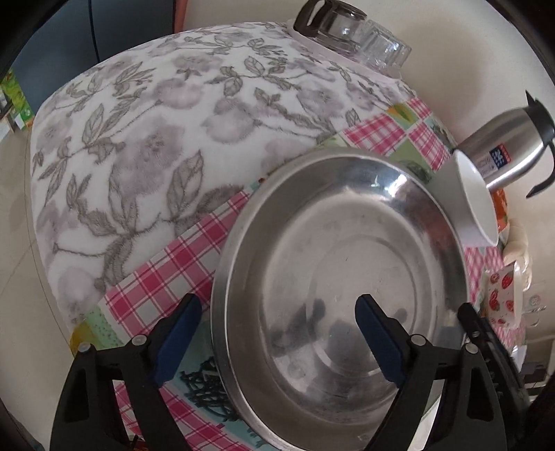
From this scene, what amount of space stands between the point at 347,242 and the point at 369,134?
143 mm

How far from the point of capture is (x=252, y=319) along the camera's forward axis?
116 millimetres

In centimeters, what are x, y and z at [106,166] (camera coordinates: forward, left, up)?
(12.0, 13.4, 5.7)

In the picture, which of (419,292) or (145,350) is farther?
(419,292)

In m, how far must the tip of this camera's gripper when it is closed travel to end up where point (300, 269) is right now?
0.023

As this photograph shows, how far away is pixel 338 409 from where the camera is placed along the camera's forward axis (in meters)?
0.113

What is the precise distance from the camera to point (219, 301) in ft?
0.296

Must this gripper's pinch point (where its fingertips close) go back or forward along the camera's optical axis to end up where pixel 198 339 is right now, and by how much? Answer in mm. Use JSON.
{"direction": "back", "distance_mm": 24}

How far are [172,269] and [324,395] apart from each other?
13.1cm

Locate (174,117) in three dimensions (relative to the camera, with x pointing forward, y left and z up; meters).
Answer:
(0.148, 0.089, 0.106)

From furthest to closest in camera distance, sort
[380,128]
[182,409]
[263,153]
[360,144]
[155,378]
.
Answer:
[380,128] → [360,144] → [263,153] → [182,409] → [155,378]

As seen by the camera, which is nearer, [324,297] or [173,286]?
[173,286]

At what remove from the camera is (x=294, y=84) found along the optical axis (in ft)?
0.658

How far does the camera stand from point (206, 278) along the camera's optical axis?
119 mm

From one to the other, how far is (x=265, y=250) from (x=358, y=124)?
0.190 meters

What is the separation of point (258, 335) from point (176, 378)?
5.8cm

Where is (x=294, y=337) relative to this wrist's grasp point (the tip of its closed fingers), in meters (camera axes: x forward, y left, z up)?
(-0.007, -0.011, -0.028)

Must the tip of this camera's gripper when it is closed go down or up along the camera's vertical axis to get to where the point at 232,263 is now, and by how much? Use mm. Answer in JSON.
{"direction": "up", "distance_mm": 23}

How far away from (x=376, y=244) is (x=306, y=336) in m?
0.093

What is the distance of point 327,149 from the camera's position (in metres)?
0.134

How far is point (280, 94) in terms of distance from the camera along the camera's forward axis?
0.616 ft

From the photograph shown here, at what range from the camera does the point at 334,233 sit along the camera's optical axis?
15.3 centimetres

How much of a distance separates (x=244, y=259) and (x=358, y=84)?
0.322 m

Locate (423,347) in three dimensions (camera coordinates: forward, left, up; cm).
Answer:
(6.1, -5.8, -4.3)

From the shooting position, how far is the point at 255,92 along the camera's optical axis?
7.08 inches

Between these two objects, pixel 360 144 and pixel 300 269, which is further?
pixel 360 144

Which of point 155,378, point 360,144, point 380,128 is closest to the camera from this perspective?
point 155,378
